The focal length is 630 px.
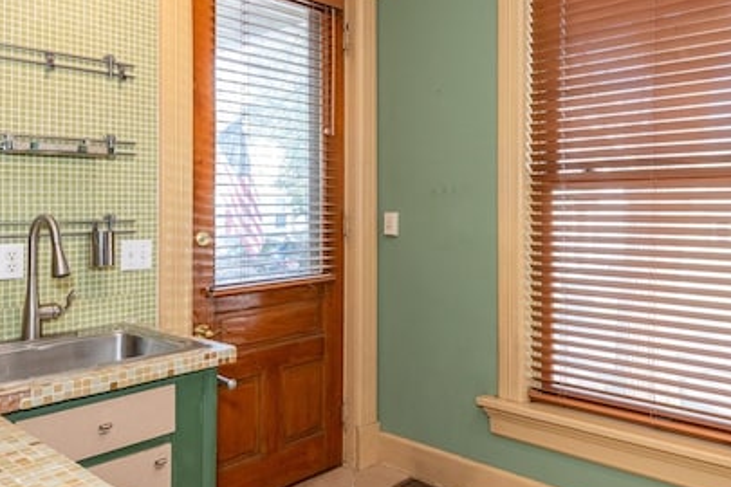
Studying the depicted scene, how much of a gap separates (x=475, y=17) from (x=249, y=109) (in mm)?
1080

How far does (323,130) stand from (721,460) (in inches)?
83.1

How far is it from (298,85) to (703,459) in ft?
7.29

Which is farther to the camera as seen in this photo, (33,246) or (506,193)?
(506,193)

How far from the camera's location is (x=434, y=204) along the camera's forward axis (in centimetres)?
294

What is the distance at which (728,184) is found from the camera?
2066 mm

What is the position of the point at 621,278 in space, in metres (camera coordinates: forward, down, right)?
(2.35, 0.13, 0.98)

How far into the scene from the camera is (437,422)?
9.80ft

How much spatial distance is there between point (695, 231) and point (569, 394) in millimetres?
829

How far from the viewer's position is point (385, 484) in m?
2.97

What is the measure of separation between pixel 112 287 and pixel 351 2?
1760 mm

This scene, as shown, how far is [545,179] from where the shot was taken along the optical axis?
2.55 metres

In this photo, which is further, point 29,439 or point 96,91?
point 96,91

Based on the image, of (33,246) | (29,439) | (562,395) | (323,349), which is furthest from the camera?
(323,349)

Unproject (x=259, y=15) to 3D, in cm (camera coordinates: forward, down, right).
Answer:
(273, -101, -47)

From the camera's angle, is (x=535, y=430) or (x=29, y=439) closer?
(x=29, y=439)

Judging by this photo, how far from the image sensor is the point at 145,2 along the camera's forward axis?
7.56ft

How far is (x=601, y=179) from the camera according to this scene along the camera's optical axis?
7.77 ft

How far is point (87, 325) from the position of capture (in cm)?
222

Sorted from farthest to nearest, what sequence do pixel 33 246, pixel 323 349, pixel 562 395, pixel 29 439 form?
pixel 323 349, pixel 562 395, pixel 33 246, pixel 29 439

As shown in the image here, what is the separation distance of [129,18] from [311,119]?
0.96m

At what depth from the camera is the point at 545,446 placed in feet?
8.44

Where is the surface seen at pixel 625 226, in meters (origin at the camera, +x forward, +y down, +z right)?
(2.33, -0.07, 0.99)
